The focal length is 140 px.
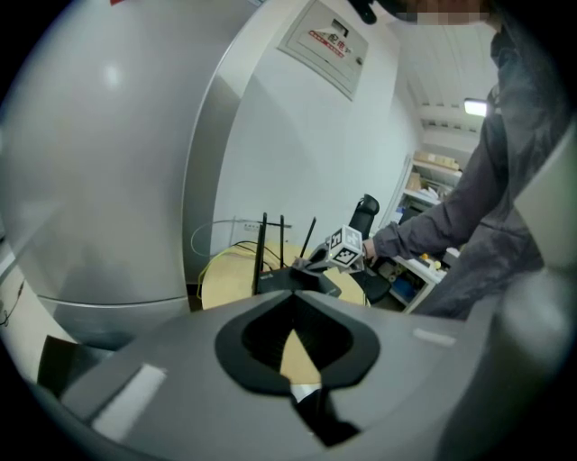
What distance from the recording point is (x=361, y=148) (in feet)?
2.449

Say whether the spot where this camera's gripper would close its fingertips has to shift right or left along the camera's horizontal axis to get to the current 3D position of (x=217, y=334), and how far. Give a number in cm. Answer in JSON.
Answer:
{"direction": "left", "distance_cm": 4.2}

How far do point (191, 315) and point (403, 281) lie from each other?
7.748 feet

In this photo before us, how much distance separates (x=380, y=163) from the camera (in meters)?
1.060

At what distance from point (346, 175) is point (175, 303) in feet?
3.240

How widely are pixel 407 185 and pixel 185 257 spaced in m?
2.514

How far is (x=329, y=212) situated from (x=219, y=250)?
2.201 ft

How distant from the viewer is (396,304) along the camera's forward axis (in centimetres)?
148.2

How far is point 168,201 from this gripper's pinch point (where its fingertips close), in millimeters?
256

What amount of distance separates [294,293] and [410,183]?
7.395 feet

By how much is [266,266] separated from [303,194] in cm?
41.2

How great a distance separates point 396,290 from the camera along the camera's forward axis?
1569mm

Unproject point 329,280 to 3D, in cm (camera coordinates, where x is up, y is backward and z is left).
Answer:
(-18.2, -44.7, -13.4)

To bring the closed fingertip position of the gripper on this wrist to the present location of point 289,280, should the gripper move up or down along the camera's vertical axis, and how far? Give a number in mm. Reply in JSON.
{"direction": "down", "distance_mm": 102}

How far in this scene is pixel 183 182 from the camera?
192 mm

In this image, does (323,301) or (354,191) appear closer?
(323,301)

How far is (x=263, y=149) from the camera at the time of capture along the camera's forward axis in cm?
51.1

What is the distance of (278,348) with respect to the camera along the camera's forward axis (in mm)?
81

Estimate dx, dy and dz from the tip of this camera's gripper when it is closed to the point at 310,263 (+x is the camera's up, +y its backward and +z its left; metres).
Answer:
(-0.061, -0.325, -0.056)

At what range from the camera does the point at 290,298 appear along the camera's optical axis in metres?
0.098

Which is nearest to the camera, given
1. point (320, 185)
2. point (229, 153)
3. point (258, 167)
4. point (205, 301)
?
point (205, 301)

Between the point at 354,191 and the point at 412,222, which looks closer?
the point at 412,222

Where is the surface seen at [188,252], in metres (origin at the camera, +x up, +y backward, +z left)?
(-0.133, -0.639, 0.563)

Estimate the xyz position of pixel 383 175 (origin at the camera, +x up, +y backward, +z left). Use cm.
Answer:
(56.7, -121.9, -97.6)

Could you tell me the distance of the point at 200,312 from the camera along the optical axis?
6.4 cm

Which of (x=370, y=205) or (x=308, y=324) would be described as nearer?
(x=308, y=324)

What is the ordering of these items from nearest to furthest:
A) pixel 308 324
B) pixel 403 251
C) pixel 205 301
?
pixel 308 324, pixel 205 301, pixel 403 251
